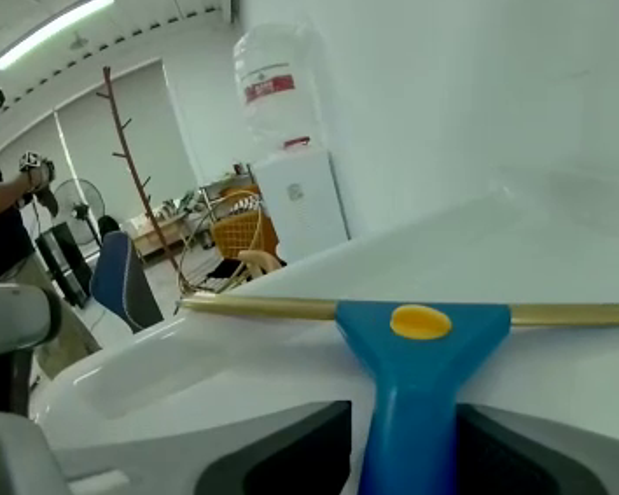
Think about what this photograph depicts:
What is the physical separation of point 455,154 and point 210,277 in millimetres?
1181

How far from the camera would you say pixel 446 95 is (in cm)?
34.0

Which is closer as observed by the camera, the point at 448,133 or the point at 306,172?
the point at 448,133

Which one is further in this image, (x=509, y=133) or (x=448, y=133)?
(x=448, y=133)

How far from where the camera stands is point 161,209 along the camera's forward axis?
12.498ft

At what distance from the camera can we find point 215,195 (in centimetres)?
369.6

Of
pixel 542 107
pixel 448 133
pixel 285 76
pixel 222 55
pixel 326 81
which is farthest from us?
pixel 222 55

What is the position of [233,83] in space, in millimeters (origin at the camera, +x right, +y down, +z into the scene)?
(-1048, -2040, 3232)

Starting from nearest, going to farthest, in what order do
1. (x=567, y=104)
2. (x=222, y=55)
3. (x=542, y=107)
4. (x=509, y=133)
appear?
1. (x=567, y=104)
2. (x=542, y=107)
3. (x=509, y=133)
4. (x=222, y=55)

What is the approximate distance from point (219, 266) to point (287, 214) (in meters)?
0.474

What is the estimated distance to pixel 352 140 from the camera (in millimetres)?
772

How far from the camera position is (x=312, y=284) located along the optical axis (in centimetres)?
19.2

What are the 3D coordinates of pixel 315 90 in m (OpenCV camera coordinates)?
(-0.005, -0.589, 0.955)

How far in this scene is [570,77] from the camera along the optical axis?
15.2 cm

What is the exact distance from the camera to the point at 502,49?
218mm

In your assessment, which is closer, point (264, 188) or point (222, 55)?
point (264, 188)

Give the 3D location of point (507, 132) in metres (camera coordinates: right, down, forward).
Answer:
(0.232, -0.154, 0.254)

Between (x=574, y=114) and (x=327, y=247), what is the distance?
1.012 meters

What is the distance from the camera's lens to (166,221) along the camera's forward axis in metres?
3.680

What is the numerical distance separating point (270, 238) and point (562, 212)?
1.292 meters

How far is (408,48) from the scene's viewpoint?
0.388 meters

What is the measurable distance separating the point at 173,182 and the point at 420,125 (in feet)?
13.016

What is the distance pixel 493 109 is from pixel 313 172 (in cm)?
80.7
